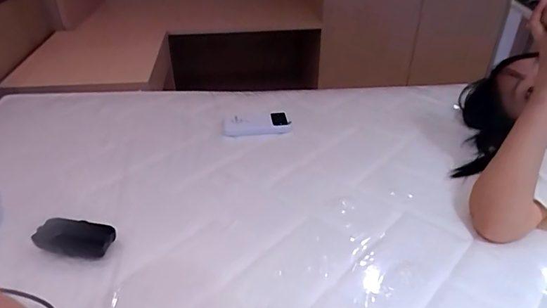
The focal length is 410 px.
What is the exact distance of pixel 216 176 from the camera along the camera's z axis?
0.755 m

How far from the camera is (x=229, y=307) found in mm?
530

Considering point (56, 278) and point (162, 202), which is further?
point (162, 202)

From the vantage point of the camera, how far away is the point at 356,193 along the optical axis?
71.7 centimetres

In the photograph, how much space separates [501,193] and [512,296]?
0.164 meters

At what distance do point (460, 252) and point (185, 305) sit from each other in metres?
0.400

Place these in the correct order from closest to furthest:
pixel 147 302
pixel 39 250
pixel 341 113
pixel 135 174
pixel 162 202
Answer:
pixel 147 302 < pixel 39 250 < pixel 162 202 < pixel 135 174 < pixel 341 113

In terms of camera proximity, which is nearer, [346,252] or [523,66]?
[346,252]

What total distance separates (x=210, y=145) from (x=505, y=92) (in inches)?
24.47

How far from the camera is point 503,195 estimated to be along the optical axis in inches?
24.50

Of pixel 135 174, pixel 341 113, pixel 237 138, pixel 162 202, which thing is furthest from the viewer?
pixel 341 113

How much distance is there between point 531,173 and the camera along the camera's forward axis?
0.598 metres

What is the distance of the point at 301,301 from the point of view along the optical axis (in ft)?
1.735

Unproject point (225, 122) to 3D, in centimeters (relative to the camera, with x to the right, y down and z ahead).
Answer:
(-11.1, -7.2, 93.9)

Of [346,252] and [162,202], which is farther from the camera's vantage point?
[162,202]

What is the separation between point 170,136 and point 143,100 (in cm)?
23.1

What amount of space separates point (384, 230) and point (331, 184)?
0.471 feet

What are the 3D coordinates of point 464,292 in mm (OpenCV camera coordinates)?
(250, 182, 535)

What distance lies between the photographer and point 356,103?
1068 millimetres

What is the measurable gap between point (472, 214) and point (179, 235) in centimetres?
46.8

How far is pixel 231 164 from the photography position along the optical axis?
795 millimetres

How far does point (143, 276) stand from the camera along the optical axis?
0.582 meters

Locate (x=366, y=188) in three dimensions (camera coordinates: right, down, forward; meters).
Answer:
(0.167, 0.061, 0.733)
